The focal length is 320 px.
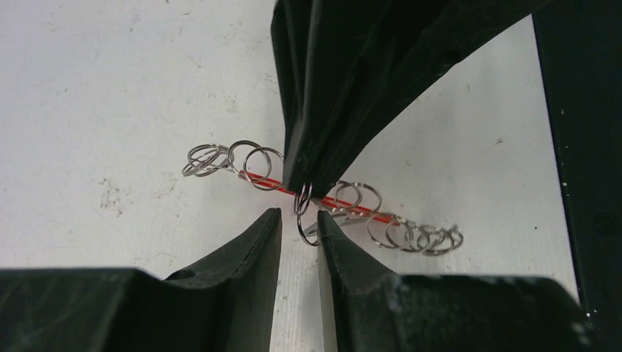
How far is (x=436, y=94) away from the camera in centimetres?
25.6

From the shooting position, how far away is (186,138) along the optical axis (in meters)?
0.272

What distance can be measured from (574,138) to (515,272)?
0.111 metres

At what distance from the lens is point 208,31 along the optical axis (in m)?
0.302

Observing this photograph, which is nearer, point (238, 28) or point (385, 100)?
point (385, 100)

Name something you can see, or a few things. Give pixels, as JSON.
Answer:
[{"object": "small ring", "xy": [304, 221]}, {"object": "keyring", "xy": [252, 163]}]

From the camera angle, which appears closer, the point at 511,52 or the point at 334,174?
the point at 334,174

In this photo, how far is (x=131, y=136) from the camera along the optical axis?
279 mm

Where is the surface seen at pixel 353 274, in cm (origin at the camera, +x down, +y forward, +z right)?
(2.2, 7.5, 1.0)

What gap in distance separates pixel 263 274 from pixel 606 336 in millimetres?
236

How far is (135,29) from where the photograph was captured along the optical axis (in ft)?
1.028

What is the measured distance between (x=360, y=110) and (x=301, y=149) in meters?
0.026

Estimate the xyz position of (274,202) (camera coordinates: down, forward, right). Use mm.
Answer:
(18, 247, -27)

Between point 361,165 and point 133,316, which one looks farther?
point 361,165

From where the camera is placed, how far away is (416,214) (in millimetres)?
232

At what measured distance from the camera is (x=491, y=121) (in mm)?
245

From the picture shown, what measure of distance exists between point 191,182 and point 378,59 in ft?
0.658

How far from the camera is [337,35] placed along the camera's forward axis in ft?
0.289
